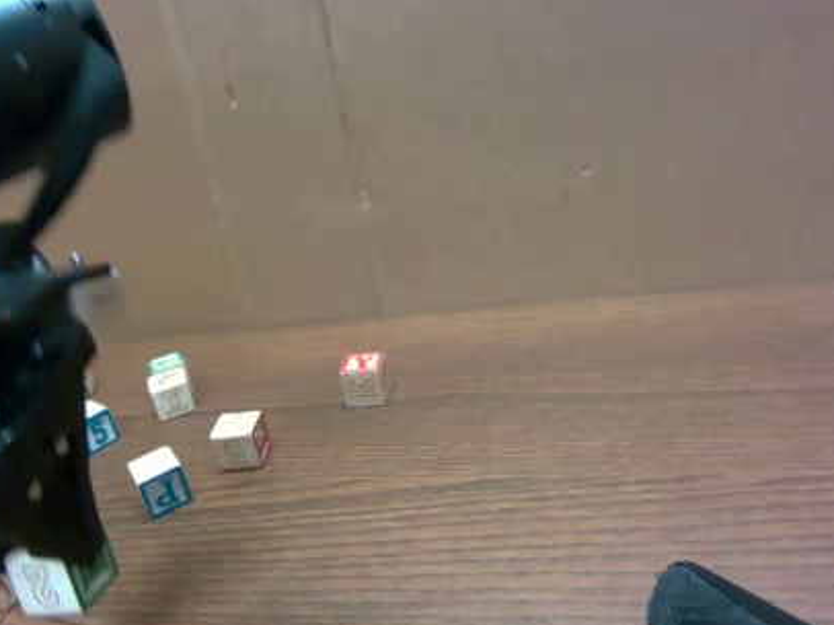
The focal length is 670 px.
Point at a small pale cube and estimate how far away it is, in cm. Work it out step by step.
Pixel: (58, 586)
Endpoints: (14, 583), (116, 576)
Span in pixels = √((116 - 14)² + (583 - 576)²) = 102 px
Physical span ≈ 4.2 cm
Depth = focal length × physical span / span in pixels = 670 × 4.2 / 102 = 27.6 cm
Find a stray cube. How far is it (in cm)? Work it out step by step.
Pixel: (364, 373)
Endpoints: (361, 355), (367, 406)
Span in pixels = √((367 - 361)² + (406 - 355)²) = 51 px
Physical span ≈ 3.9 cm
Depth = focal length × physical span / span in pixels = 670 × 3.9 / 51 = 51.2 cm
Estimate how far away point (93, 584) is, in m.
0.290
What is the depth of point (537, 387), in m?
0.478
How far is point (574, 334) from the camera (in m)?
0.539
